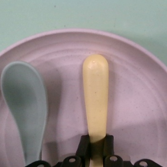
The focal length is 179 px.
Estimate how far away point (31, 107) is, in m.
0.146
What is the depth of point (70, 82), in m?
0.159
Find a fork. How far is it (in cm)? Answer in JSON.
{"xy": [95, 92], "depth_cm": 14.3}
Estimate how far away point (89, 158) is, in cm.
14.6
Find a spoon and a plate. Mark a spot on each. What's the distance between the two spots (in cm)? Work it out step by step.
Spoon: pixel (25, 107), depth ~ 14.6 cm
Plate: pixel (154, 107), depth ~ 16.0 cm
Gap across the image ~ 11.0 cm
Depth gap = 16.0 - 14.6 = 1.4 cm
Straight-line distance = sqrt(gap across the image**2 + depth gap**2) = sqrt(11.0**2 + 1.4**2) = 11.1 cm
